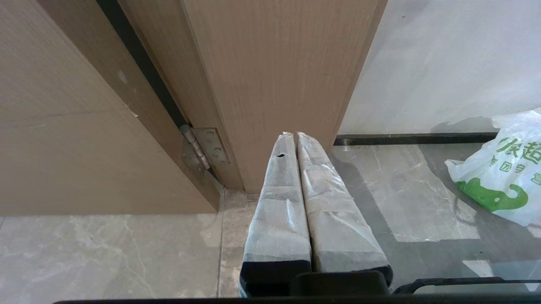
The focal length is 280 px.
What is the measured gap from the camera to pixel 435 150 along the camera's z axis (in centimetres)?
82.5

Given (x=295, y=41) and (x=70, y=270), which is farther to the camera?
(x=70, y=270)

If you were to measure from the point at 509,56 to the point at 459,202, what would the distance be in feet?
1.299

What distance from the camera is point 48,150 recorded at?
39.5cm

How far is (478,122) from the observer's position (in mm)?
753

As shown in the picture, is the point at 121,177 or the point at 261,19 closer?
the point at 261,19

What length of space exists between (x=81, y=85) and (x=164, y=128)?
13.3cm

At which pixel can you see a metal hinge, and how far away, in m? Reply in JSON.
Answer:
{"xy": [205, 147], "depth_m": 0.547}

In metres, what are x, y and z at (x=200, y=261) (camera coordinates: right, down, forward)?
(-0.179, 0.267, 0.698)

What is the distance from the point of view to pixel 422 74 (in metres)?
0.578

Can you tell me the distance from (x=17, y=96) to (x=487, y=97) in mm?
868

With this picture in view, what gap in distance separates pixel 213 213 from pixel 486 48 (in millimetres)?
701

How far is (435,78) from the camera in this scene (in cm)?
58.7

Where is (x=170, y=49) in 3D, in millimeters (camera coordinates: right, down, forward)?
(-118, -126, 322)

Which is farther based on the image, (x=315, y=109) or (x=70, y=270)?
(x=70, y=270)

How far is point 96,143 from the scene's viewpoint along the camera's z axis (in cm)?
37.7

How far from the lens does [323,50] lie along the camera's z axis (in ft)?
0.988

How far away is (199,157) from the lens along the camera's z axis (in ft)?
1.843
